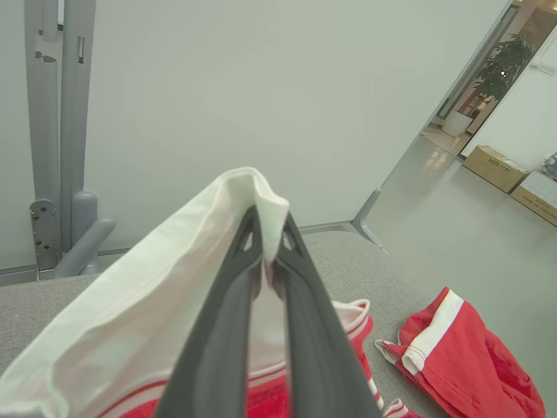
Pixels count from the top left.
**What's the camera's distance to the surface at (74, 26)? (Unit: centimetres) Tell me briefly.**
Estimated at 30.8 cm.

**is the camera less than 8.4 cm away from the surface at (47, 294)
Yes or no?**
no

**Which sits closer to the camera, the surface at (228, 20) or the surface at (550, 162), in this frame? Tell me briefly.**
The surface at (228, 20) is nearer the lens.

